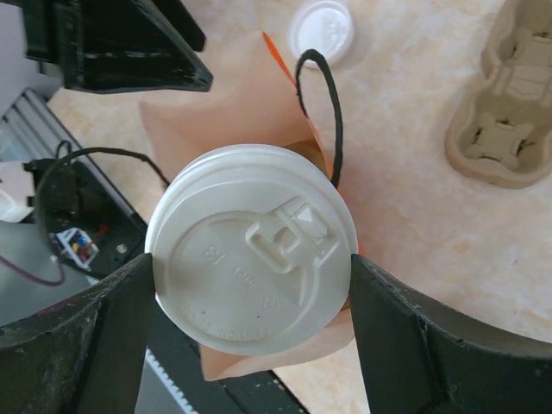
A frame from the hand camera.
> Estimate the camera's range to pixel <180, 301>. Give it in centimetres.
14.4 centimetres.
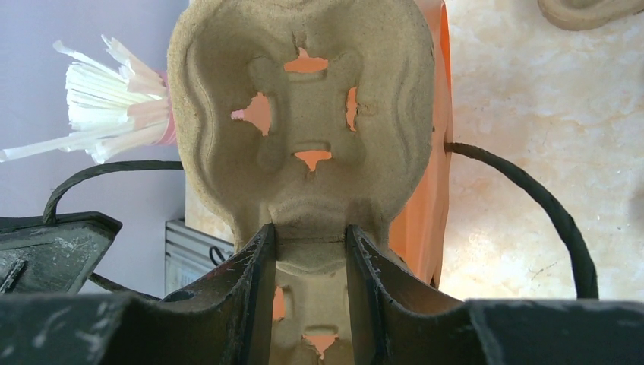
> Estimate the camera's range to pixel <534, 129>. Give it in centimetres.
34.8 centimetres.
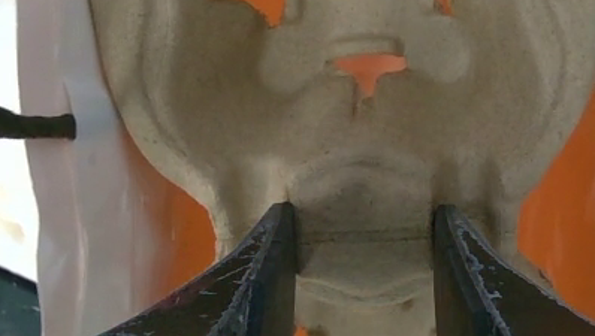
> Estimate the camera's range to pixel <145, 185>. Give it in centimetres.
15.8 centimetres.
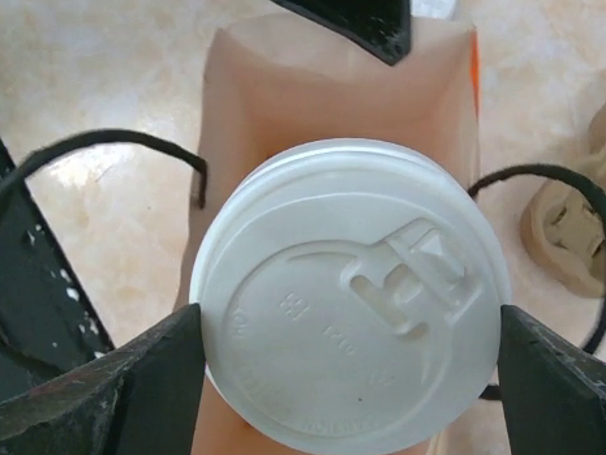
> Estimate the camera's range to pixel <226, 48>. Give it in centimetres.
26.7 centimetres.
